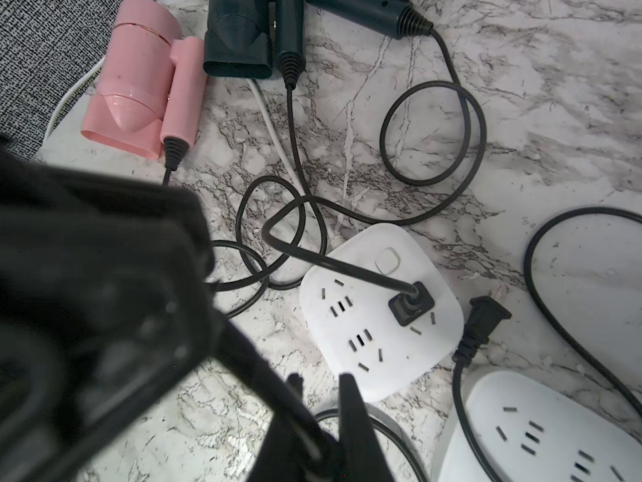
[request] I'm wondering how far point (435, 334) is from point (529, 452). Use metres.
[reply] Around 0.074 metres
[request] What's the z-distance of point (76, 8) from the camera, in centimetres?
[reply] Around 41.9 centimetres
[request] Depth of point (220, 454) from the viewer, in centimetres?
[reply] Around 24.8 centimetres
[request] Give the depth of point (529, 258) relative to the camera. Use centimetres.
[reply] Around 22.8 centimetres
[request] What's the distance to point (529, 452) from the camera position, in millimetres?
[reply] Around 180 millimetres
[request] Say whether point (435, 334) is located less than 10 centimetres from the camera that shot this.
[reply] No
